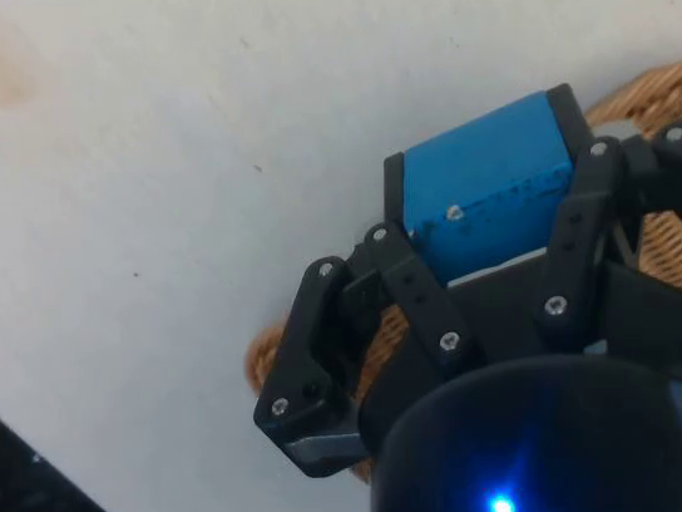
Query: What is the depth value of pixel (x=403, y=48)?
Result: approximately 37.7 cm
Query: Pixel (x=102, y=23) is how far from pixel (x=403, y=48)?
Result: approximately 15.1 cm
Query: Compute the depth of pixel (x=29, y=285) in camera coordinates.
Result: approximately 49.1 cm
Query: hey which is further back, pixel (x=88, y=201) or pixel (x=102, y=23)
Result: pixel (x=88, y=201)
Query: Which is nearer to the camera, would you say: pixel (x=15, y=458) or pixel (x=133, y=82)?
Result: pixel (x=133, y=82)
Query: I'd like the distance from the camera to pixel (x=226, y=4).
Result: approximately 37.6 cm
